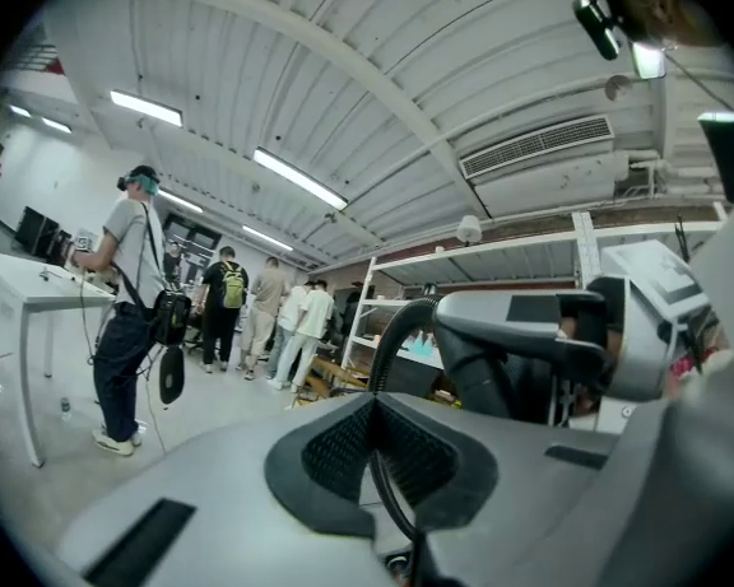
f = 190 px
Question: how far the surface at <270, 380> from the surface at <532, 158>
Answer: 400.1 cm.

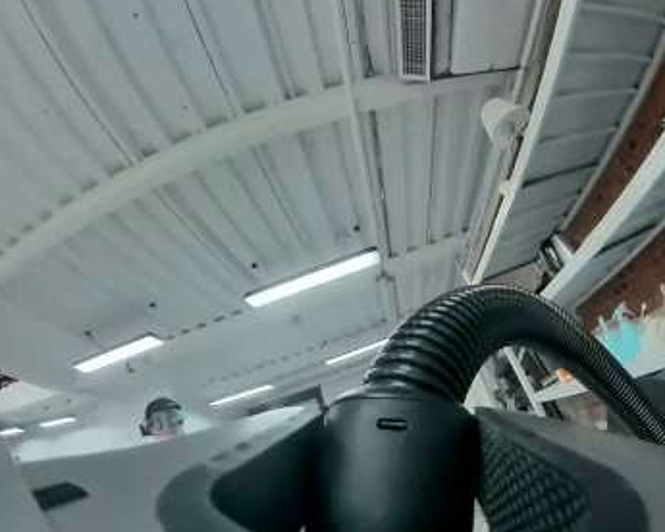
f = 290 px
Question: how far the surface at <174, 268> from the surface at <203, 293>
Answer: 51.2 cm.

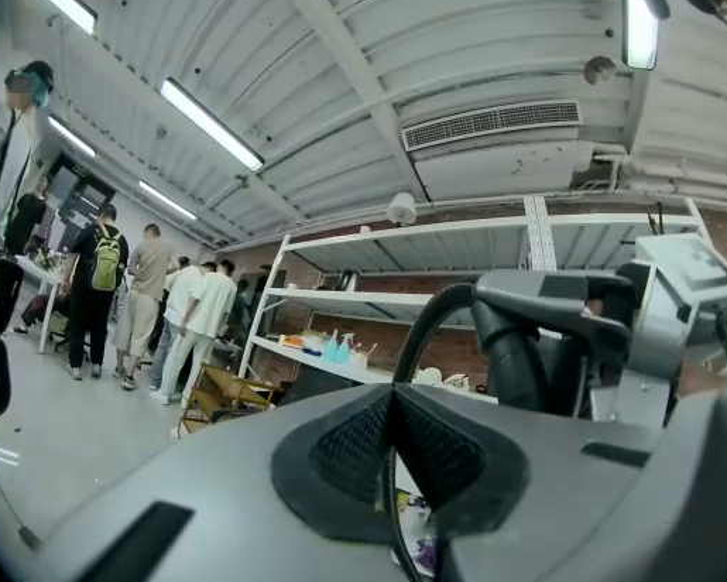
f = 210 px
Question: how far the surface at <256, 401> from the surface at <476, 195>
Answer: 240.4 cm.

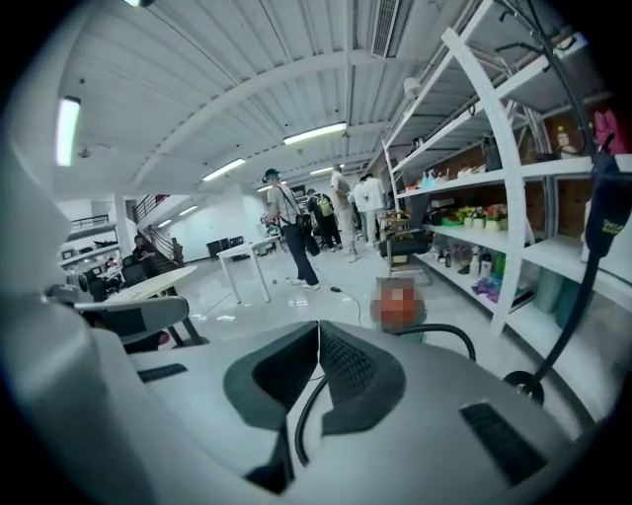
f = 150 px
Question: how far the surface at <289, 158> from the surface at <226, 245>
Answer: 417.5 cm.

